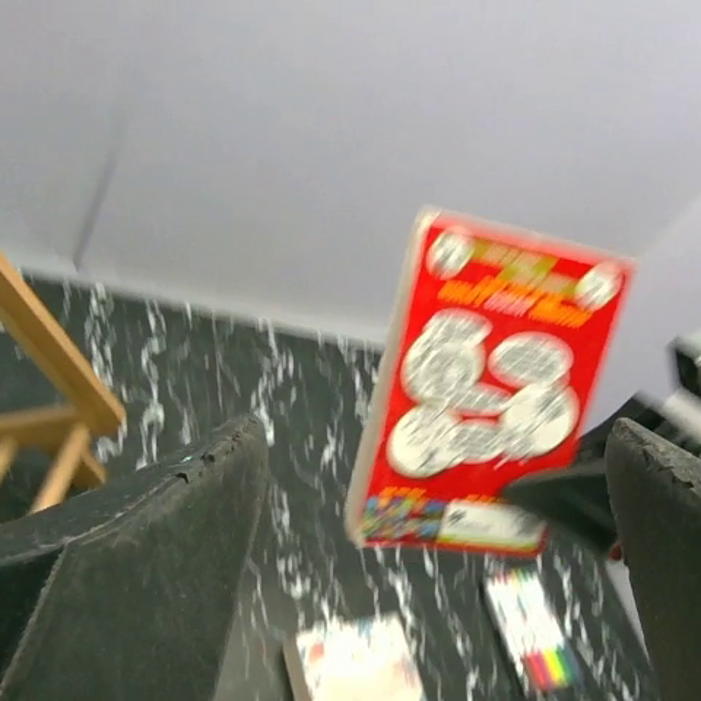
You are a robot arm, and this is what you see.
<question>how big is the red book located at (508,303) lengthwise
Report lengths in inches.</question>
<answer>7.7 in</answer>
